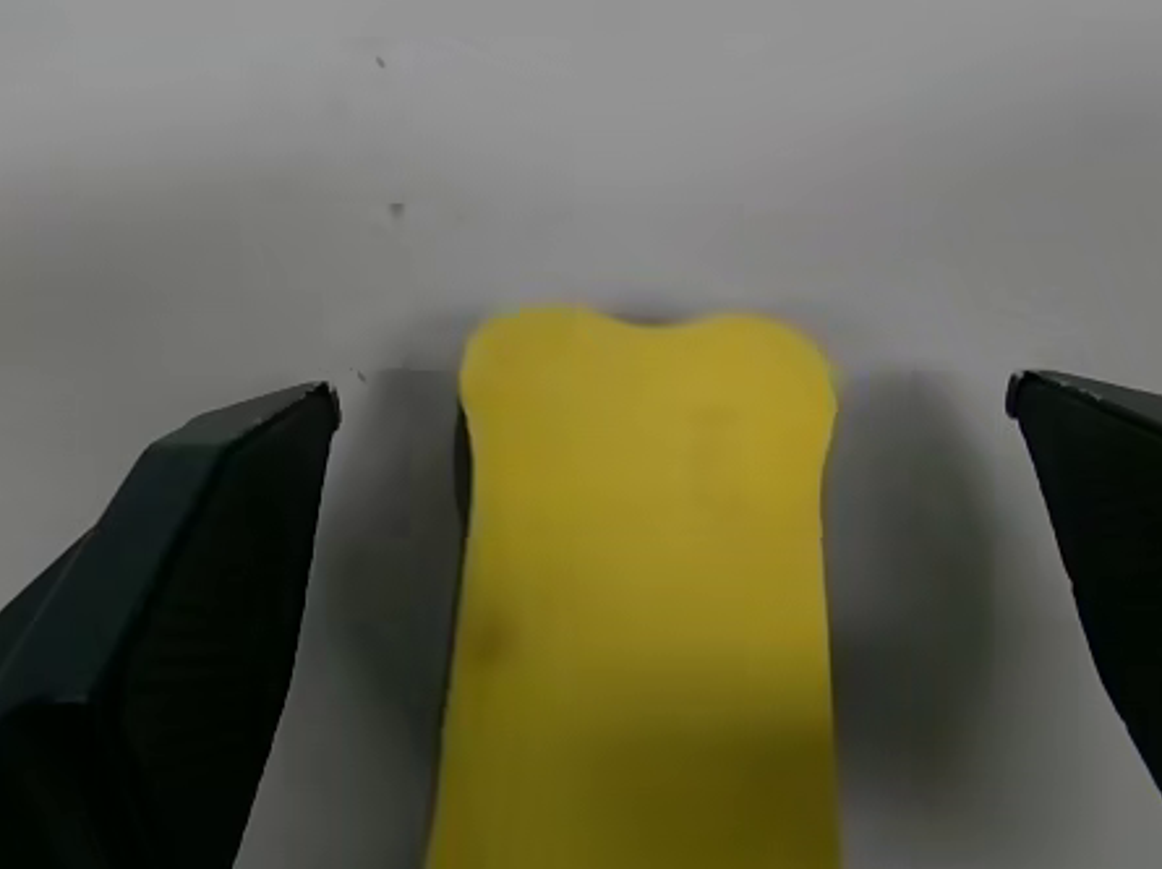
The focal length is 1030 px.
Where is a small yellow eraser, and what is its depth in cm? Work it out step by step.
Position in the image: (641, 617)
Opposite edges: (455, 628), (829, 637)
Size in pixels = √((829 - 455)² + (637 - 628)²) = 374 px
Physical size ≈ 3.5 cm
Distance = focal length · physical size / size in pixels = 1030 · 3.5 / 374 = 9.6 cm
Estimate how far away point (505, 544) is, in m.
0.10
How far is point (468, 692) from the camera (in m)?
0.09
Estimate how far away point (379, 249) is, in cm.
13.3
